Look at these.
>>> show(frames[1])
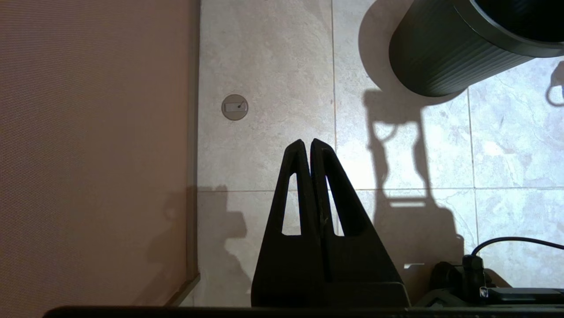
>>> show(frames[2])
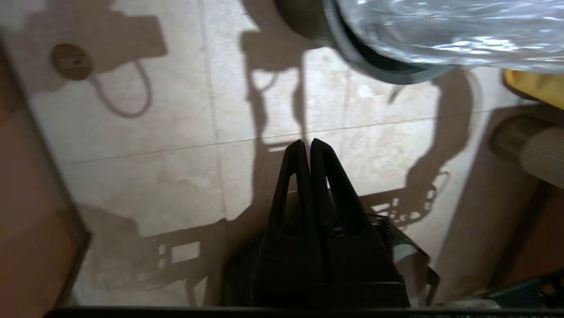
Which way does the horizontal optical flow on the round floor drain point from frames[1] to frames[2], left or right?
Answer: left
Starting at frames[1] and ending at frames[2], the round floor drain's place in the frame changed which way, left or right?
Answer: left
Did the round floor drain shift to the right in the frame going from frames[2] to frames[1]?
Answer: yes
